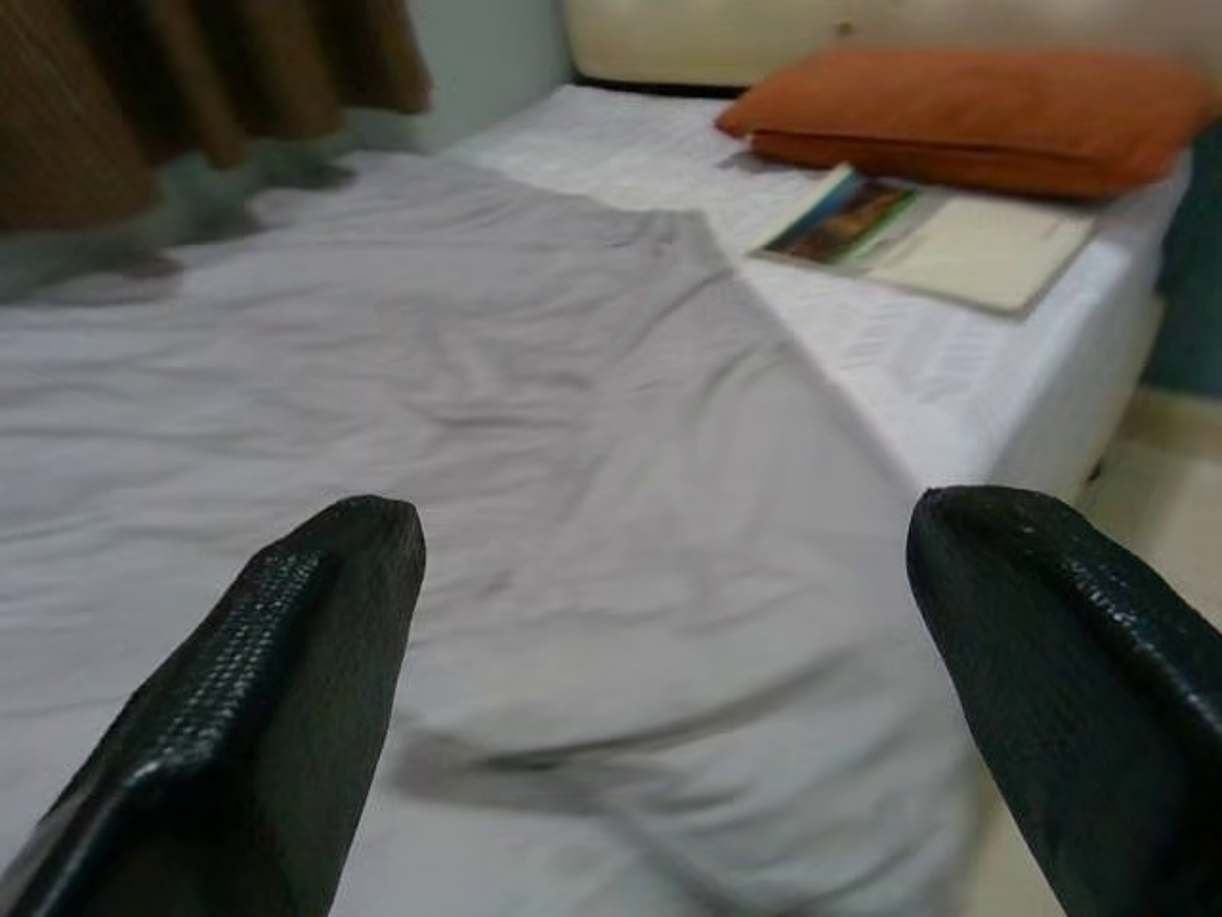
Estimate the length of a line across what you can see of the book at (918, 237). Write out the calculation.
Real span: about 27.5 cm
Edges: (795, 214), (1067, 265)
Span in pixels = sqrt((1067 - 795)^2 + (265 - 214)^2) = 277 px
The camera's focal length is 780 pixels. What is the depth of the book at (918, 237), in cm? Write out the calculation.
Depth = focal length * real span / span in pixels = 780 * 27.5 / 277 = 77.4 cm
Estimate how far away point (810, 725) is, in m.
0.37
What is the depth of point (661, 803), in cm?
35.6
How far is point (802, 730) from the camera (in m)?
0.37
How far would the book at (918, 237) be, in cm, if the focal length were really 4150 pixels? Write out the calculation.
Depth = focal length * real span / span in pixels = 4150 * 27.5 / 277 = 412.0 cm
